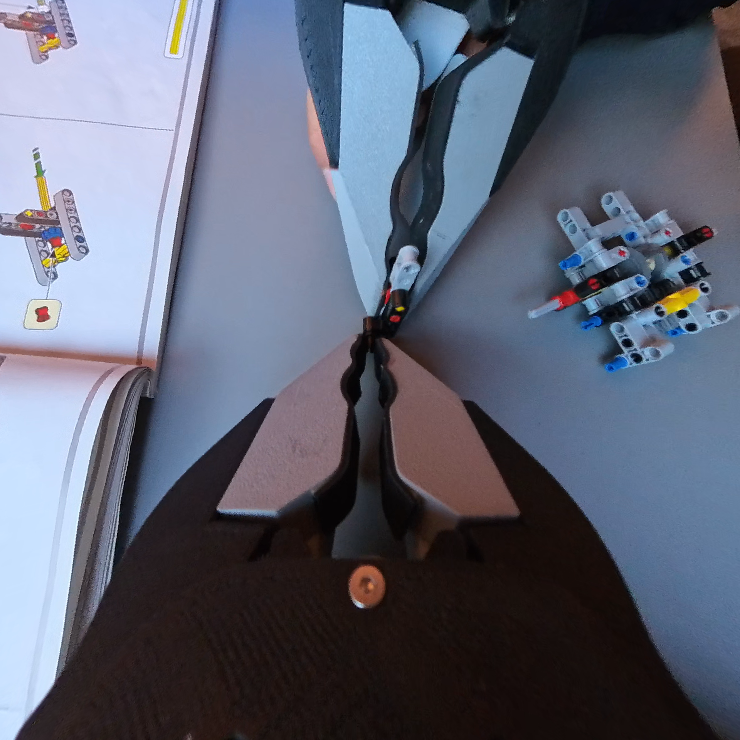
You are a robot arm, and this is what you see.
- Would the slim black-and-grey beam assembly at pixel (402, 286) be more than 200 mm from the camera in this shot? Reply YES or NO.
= NO
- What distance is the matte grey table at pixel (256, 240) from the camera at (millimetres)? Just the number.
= 160
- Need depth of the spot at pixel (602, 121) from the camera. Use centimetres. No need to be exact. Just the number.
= 20
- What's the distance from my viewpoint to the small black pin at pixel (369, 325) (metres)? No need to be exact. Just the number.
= 0.14
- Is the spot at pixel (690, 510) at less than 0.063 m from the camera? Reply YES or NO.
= NO
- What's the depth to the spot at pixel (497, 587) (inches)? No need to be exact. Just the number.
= 2
